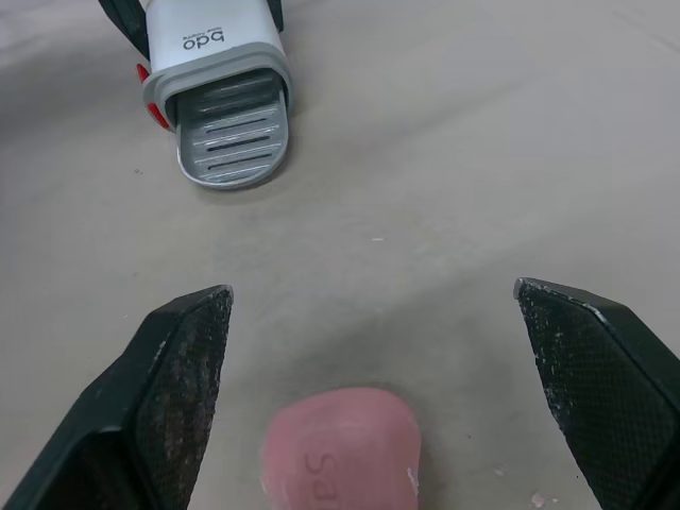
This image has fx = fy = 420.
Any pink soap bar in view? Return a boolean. True
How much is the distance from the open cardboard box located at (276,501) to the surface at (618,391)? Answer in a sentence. This image doesn't seem to have an open cardboard box in it.
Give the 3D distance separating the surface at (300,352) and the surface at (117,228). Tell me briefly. It's about 108 mm.
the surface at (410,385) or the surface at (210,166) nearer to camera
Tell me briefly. Going with the surface at (410,385).
